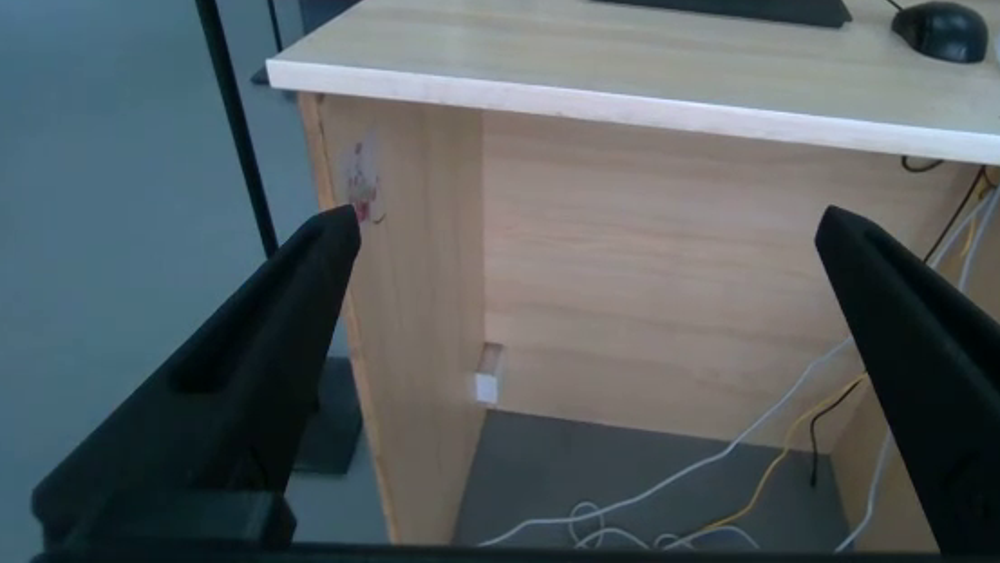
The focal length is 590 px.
Report the depth value at the black mouse at (x=941, y=28).
1. 0.23 metres
2. 0.41 metres
Answer:
2. 0.41 metres
How long is the black mouse at (x=941, y=28) in actual size?
1. 0.10 metres
2. 0.15 metres
3. 0.06 metres
Answer:
3. 0.06 metres
